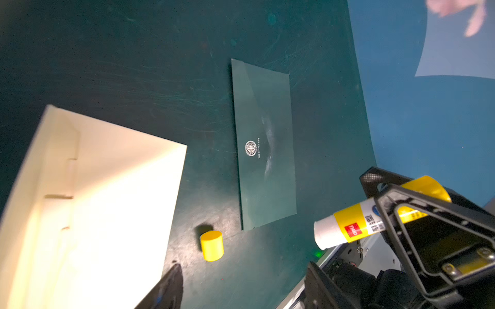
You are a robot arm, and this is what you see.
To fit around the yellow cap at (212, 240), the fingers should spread 25 millimetres.
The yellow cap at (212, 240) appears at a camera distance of 203 millimetres.
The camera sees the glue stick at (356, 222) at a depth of 150 millimetres.
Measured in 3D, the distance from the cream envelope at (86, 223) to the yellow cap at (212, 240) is 122 millimetres.
